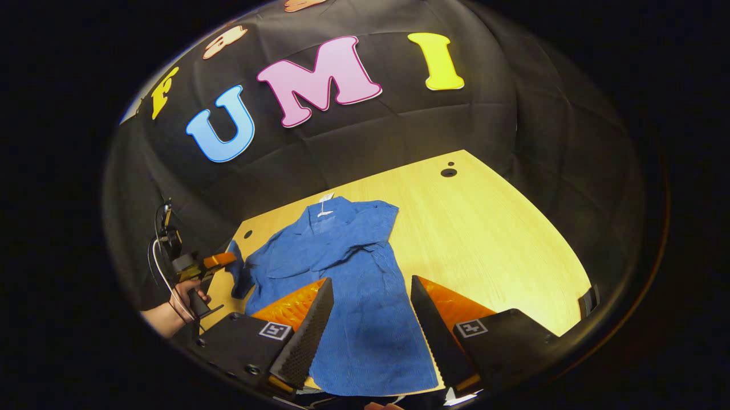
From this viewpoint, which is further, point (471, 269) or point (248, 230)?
point (248, 230)

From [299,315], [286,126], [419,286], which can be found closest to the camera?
[299,315]

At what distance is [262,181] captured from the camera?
681 millimetres

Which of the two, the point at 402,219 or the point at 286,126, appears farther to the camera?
the point at 286,126

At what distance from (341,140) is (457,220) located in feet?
1.578

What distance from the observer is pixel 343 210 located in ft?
1.853

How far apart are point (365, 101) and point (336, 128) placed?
14.8cm

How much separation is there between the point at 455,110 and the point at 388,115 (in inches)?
10.53

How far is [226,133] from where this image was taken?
0.474m

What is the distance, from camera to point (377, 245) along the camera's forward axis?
39.1cm

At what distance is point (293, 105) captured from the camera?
1.549ft

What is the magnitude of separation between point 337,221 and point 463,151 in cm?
60.7

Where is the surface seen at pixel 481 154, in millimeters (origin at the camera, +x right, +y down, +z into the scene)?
(513, -281, 668)

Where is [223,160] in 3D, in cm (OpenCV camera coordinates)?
(-58.9, -23.1, 55.1)

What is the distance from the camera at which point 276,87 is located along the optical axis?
0.410 metres

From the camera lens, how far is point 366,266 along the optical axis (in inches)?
14.41

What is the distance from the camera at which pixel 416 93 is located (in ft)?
1.588

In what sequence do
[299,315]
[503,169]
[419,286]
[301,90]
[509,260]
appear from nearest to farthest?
[299,315] < [419,286] < [509,260] < [301,90] < [503,169]

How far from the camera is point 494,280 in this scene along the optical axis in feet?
0.778

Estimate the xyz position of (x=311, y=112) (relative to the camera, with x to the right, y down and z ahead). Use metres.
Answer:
(-0.185, -0.367, 0.506)

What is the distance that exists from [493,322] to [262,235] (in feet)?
2.517

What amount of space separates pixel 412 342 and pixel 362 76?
746 mm
